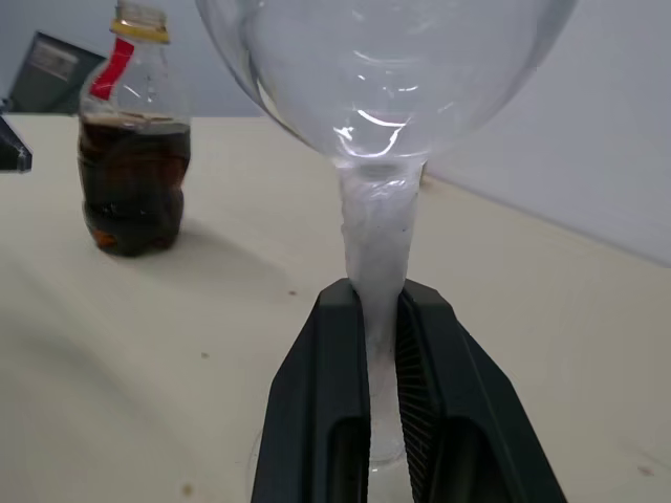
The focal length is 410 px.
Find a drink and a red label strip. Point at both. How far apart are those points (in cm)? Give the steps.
Drink: at (133, 156), depth ≈ 25.6 cm
Red label strip: at (103, 84), depth ≈ 25.0 cm
Gap across the image ≈ 4.7 cm
Depth gap = 25.6 - 25.0 = 0.6 cm
Total distance = √(gap across the image² + depth gap²) = √(4.7² + 0.6²) = 4.7 cm
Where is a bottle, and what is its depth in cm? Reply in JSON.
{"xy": [133, 110], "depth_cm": 25.3}
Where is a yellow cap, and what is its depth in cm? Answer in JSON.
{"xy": [138, 21], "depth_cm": 25.1}
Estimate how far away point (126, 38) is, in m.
0.252
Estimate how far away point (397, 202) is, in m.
0.081
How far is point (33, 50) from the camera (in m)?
0.818
